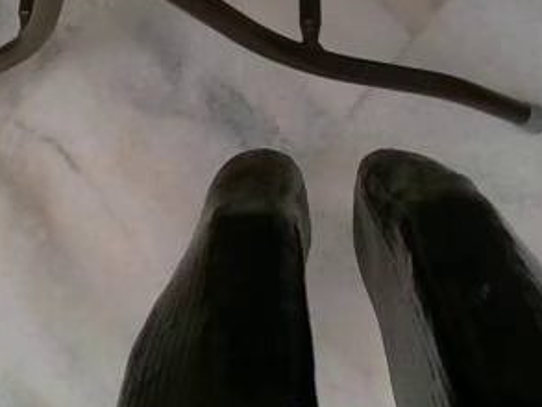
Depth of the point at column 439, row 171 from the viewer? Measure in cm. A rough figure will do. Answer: About 9 centimeters.
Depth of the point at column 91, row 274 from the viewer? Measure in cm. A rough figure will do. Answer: About 71 centimeters.
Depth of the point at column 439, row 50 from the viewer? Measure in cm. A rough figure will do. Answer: About 71 centimeters.
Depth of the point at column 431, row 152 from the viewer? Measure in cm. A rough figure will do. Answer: About 69 centimeters.
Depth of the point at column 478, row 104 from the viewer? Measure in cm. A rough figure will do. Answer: About 63 centimeters.
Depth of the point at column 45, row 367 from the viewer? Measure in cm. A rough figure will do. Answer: About 70 centimeters.
